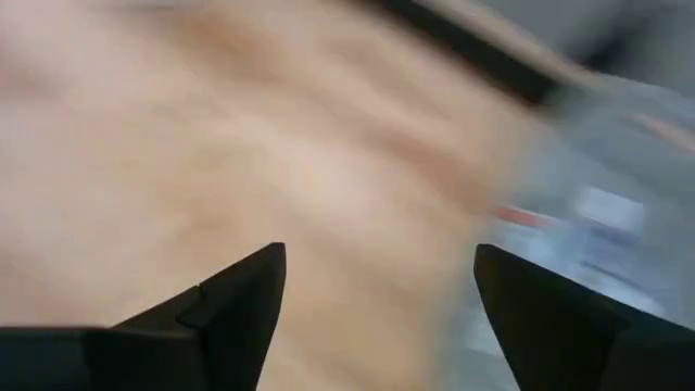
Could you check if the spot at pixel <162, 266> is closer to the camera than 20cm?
No
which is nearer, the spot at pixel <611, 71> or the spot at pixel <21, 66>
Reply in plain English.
That's the spot at pixel <611, 71>.
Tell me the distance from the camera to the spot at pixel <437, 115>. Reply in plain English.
Depth: 26.7cm.
